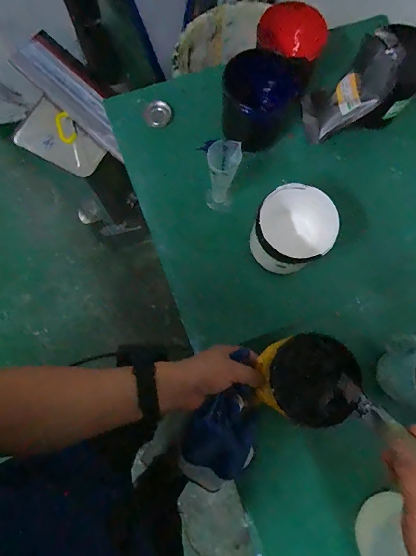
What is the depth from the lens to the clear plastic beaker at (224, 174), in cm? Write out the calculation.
Edges: (222, 139), (222, 209)
Physical size parallel to the image plane: about 12.1 cm
Apparent size = 209 - 139 = 70 px
Focal length: about 320 px
Distance from the camera = focal length * physical size / apparent size = 320 * 12.1 / 70 = 55.3 cm
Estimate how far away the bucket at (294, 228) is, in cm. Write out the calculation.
Edges: (293, 182), (293, 273)
Physical size parallel to the image plane: about 15.3 cm
Apparent size = 273 - 182 = 91 px
Distance from the camera = focal length * physical size / apparent size = 320 * 15.3 / 91 = 53.8 cm
